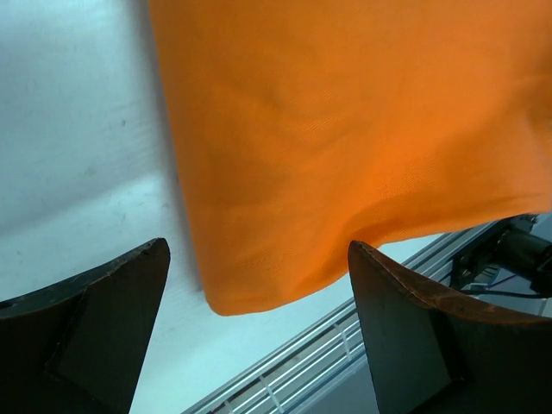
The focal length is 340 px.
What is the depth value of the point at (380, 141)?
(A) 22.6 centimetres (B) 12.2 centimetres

(A)

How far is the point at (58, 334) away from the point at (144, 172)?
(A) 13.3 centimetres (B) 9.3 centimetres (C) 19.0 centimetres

(A)

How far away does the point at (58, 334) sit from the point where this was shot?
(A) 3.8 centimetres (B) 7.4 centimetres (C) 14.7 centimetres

(B)

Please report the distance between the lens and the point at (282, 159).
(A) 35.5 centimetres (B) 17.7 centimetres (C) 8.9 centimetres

(B)

